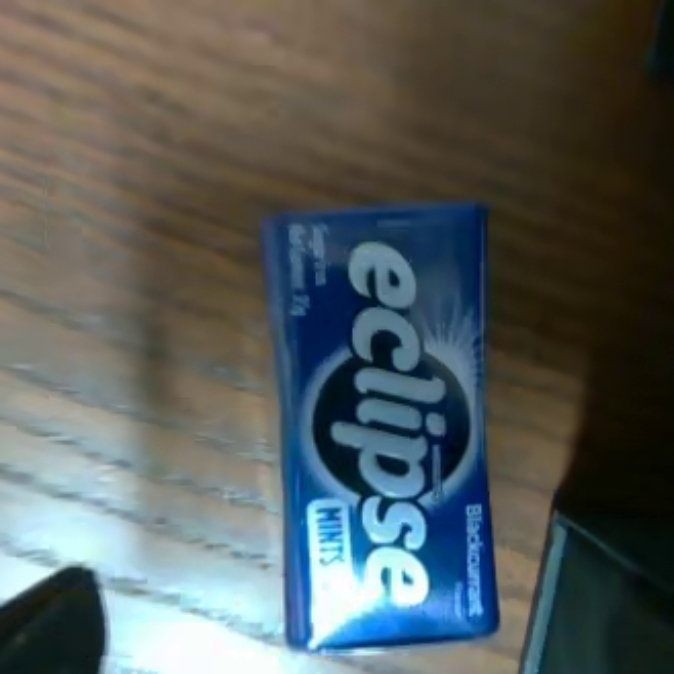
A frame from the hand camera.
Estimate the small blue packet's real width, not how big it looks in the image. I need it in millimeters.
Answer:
I'd put it at 34 millimeters.
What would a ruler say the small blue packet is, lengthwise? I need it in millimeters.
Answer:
My estimate is 74 millimeters.
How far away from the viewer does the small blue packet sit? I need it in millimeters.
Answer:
Maybe 109 millimeters.
